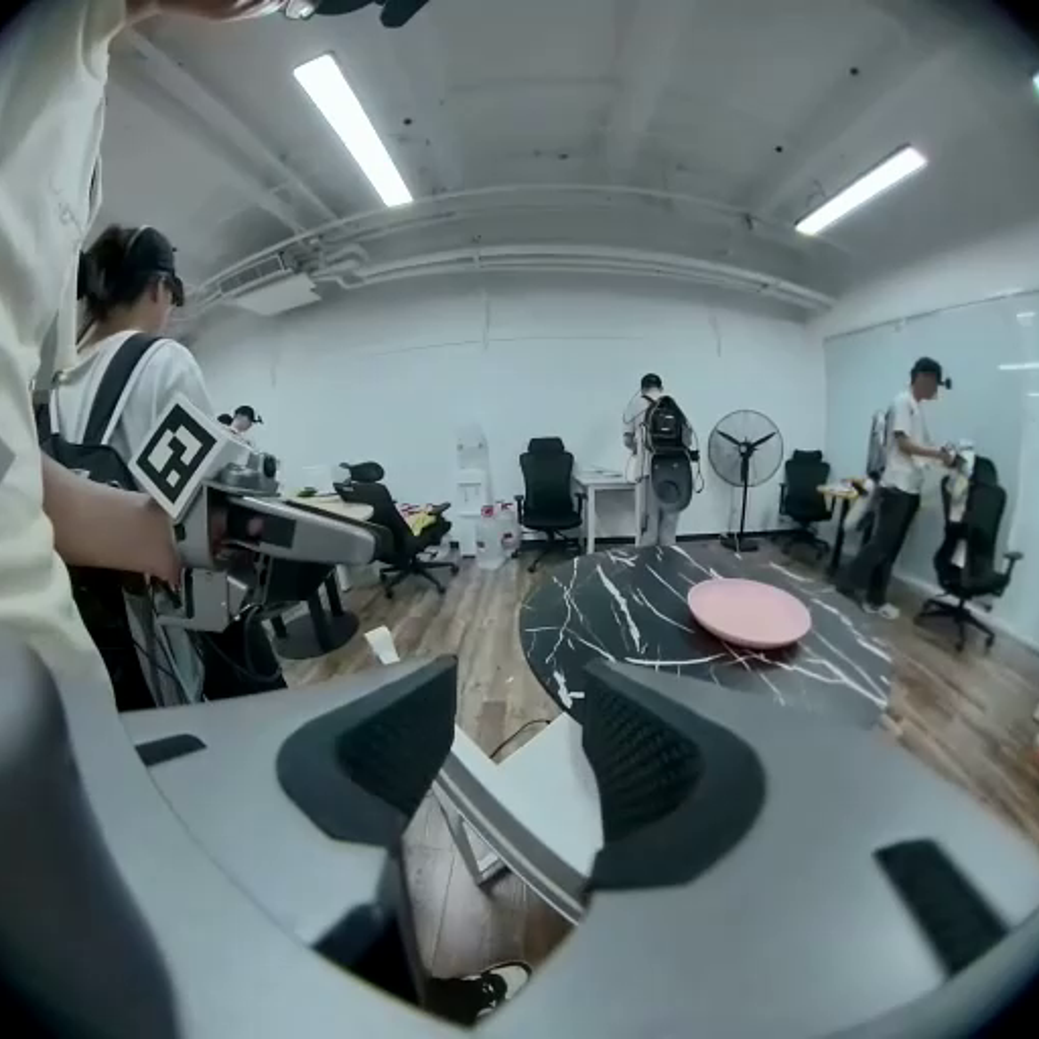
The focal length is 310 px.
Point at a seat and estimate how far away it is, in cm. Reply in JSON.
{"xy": [550, 510], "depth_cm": 279.1}
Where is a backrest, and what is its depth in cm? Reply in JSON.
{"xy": [546, 467], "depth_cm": 277.5}
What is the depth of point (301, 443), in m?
3.004
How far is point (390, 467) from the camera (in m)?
3.003
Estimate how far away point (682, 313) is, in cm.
259.2
